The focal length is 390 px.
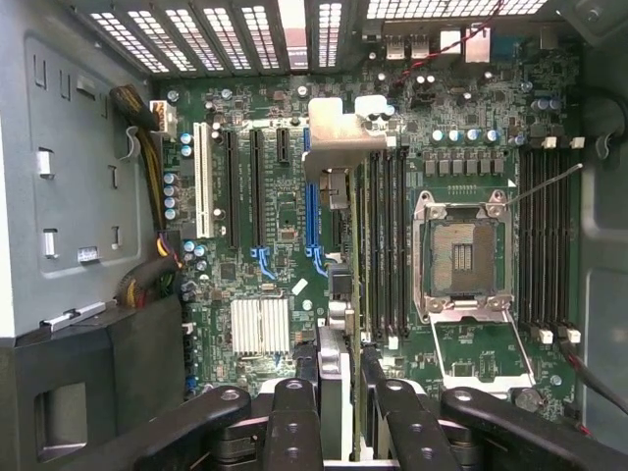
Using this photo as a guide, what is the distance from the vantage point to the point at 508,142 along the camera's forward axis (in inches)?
11.51

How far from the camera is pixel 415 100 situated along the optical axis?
28.7 centimetres

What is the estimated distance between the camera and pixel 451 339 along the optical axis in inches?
11.85

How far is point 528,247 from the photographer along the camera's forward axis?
294mm

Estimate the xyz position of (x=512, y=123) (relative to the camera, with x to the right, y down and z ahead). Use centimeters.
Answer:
(15.2, -8.9, 29.1)

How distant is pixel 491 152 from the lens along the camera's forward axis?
0.293 metres

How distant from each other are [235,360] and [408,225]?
17.2 centimetres

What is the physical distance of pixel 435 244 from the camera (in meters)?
0.296

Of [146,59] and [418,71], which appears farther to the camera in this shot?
[418,71]

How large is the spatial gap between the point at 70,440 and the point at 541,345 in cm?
31.7

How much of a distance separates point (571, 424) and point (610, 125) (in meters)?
0.227

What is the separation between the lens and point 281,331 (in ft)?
0.971

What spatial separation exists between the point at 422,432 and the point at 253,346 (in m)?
0.230

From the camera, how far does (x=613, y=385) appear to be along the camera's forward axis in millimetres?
265

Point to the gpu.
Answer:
(340, 146)

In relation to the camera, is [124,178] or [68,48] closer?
[68,48]

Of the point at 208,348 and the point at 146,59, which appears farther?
the point at 208,348

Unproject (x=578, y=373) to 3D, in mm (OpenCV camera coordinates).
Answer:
(184, 92, 265)
